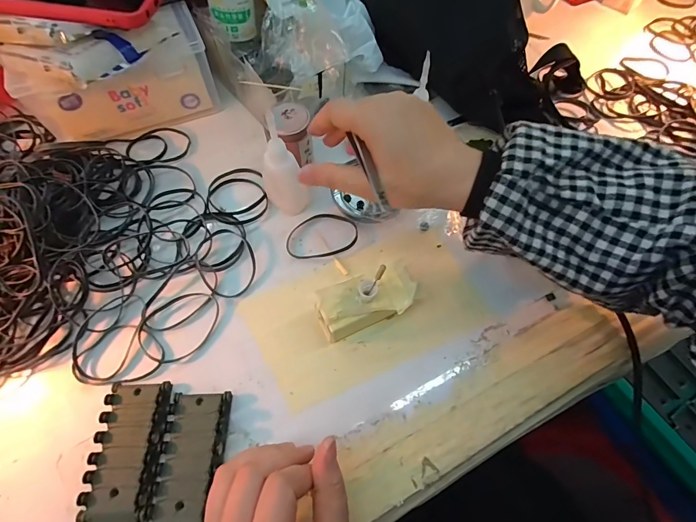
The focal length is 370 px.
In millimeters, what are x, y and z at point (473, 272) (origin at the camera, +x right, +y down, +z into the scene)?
(119, 11, 346)

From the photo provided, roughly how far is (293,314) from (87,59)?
0.27 m

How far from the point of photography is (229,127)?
16.85 inches

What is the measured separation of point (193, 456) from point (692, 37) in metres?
0.79

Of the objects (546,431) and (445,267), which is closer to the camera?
(445,267)

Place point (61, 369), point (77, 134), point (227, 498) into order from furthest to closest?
point (77, 134) > point (61, 369) > point (227, 498)

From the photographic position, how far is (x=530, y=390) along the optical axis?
29.4cm

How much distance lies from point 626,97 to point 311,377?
497 millimetres

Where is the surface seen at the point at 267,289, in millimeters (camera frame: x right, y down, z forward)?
(-73, 26, 332)

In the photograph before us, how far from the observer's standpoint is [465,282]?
34.0 cm

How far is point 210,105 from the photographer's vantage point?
16.79 inches

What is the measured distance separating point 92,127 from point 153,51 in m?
0.12

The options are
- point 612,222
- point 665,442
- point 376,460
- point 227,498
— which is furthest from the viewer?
point 665,442

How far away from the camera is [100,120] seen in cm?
38.8

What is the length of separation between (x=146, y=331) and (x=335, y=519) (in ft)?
0.70

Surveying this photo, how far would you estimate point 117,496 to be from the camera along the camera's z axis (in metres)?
0.25

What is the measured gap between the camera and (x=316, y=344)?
312 mm

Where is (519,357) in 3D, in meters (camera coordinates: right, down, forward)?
(0.143, 0.081, 0.306)

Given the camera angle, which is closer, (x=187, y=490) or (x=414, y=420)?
(x=187, y=490)

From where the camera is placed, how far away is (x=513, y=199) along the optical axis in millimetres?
225

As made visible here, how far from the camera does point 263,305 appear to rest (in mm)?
326

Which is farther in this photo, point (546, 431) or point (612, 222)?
point (546, 431)

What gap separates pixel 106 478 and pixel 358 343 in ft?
0.67
